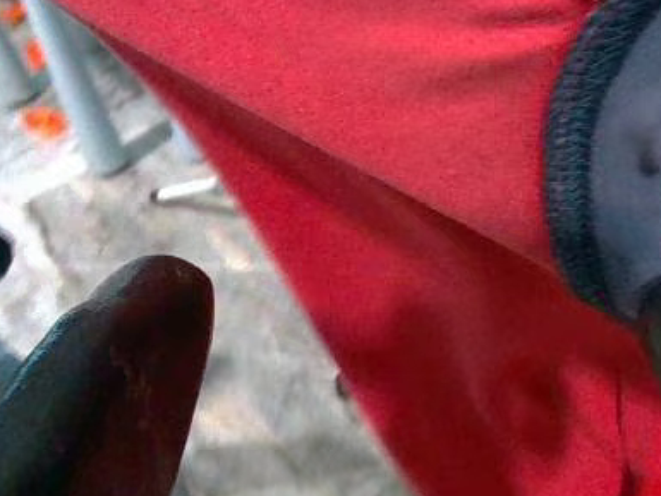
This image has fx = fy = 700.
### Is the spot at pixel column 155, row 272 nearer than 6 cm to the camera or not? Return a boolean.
false

